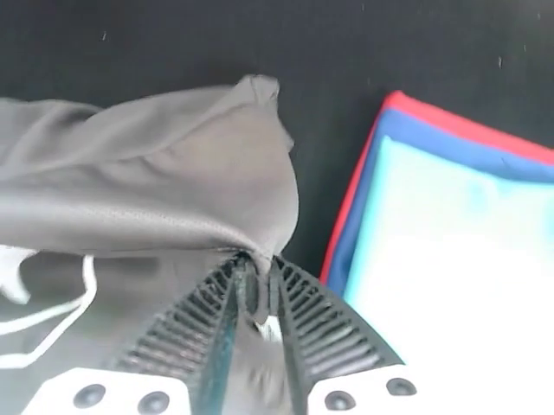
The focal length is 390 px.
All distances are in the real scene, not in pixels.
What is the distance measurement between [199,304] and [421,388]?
0.050 metres

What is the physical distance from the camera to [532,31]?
0.813 ft

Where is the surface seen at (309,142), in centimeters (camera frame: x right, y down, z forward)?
(2.2, -3.6, 23.4)

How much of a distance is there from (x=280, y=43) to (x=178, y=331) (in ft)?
0.670

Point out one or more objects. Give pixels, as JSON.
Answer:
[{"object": "grey shirt", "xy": [174, 208]}]

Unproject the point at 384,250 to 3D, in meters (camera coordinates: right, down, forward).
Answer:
(0.053, 0.023, 0.185)

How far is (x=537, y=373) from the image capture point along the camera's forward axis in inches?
7.13

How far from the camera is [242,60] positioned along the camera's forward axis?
24.1 centimetres

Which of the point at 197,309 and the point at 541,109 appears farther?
the point at 541,109

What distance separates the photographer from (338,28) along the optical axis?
0.804ft

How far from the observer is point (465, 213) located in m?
0.193

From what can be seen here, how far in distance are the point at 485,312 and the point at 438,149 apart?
8.4 centimetres

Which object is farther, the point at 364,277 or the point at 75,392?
the point at 364,277

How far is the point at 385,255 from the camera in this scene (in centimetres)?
18.5

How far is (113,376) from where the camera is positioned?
6.8 cm

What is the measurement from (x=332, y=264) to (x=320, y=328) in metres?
0.112

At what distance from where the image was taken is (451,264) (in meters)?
0.188
